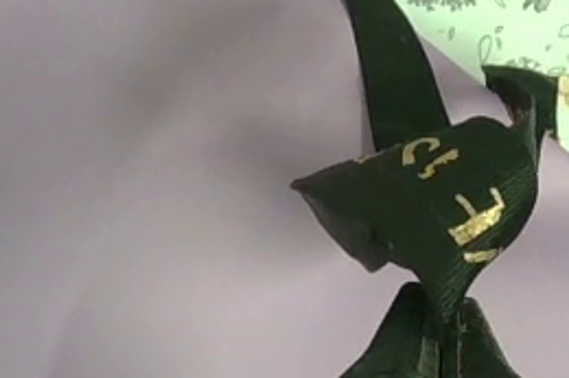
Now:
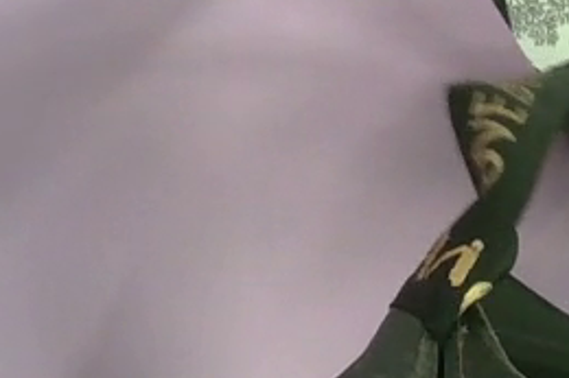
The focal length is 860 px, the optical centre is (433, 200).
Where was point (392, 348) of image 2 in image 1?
on the gripper
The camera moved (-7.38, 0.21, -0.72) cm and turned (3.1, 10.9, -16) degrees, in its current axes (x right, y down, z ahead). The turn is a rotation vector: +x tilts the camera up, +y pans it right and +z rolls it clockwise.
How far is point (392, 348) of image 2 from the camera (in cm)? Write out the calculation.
In image 1: it moves with the camera, so can't triangulate
Depth by eye ≈ 11.8 cm
